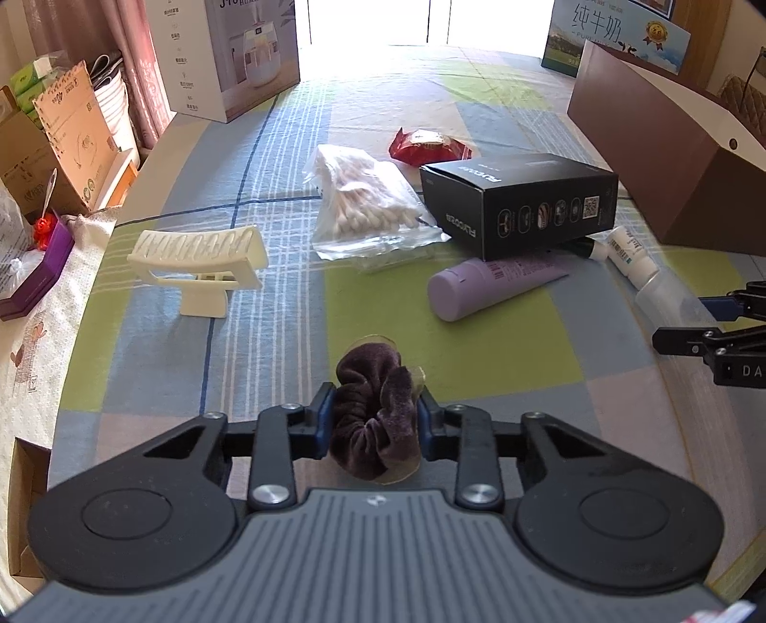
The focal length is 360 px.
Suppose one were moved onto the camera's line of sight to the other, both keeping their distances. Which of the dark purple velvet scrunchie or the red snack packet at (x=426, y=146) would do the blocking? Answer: the dark purple velvet scrunchie
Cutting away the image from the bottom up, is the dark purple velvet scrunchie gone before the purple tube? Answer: yes
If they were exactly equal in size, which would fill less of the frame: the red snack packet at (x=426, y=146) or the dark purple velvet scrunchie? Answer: the red snack packet
